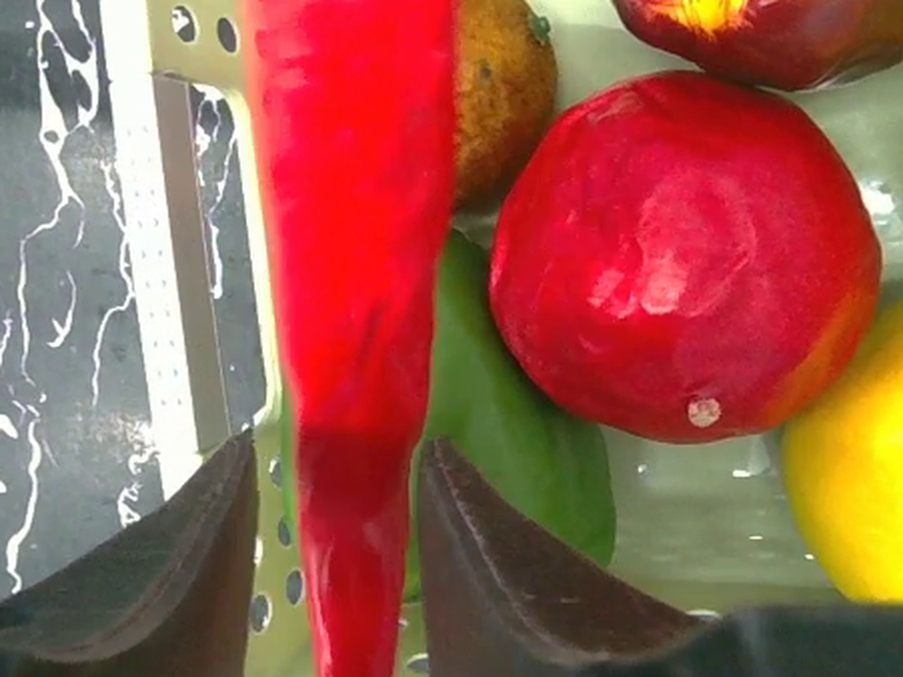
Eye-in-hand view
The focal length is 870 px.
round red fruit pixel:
(x=677, y=251)
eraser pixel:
Not in view.
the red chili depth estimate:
5 inches.
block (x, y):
Not found.
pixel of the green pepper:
(x=521, y=429)
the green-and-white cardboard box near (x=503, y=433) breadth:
Not in frame.
